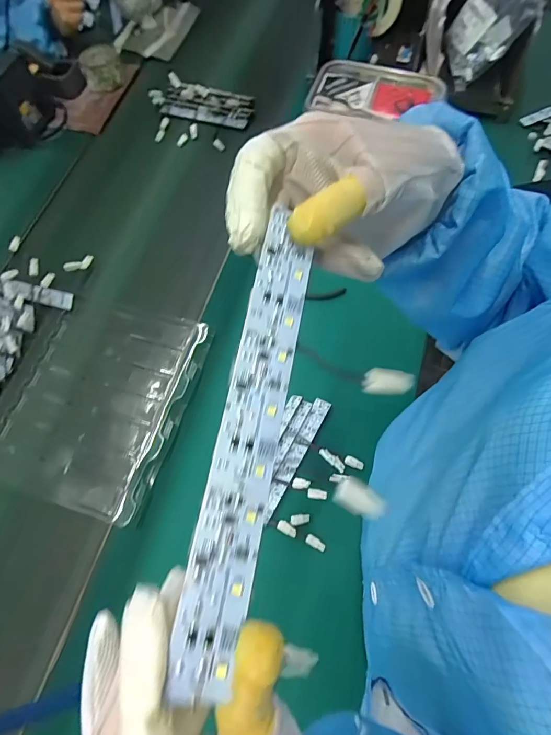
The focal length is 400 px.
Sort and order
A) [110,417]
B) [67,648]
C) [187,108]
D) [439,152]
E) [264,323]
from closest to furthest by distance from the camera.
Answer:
[264,323] < [439,152] < [67,648] < [110,417] < [187,108]

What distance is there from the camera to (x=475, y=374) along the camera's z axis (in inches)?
12.49

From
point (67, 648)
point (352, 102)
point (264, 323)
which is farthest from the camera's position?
point (352, 102)

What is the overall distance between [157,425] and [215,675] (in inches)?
18.77

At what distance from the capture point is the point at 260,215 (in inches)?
7.08

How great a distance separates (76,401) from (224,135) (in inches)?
23.77

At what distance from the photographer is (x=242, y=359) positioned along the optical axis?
0.162m

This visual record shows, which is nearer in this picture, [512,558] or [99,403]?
[512,558]

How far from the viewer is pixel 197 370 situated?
619mm

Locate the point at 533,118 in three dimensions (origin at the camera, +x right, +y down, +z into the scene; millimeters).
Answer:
(515, -497, 797)

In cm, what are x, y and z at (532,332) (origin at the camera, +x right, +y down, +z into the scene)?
(17.9, -2.4, 27.7)

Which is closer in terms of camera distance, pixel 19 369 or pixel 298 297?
pixel 298 297

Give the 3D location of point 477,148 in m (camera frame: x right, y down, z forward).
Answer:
(0.110, -0.119, 0.217)

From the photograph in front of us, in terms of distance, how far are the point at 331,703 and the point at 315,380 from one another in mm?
384

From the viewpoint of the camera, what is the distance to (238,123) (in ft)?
2.760

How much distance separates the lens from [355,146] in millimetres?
191

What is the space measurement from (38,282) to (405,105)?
2.385ft

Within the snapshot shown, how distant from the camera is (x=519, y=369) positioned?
0.268 meters

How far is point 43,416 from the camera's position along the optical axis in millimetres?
604

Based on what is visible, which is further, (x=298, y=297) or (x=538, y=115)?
(x=538, y=115)

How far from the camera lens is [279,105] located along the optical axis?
1.375 meters

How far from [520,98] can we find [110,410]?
956 mm

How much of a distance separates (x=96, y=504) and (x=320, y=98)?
0.775 meters
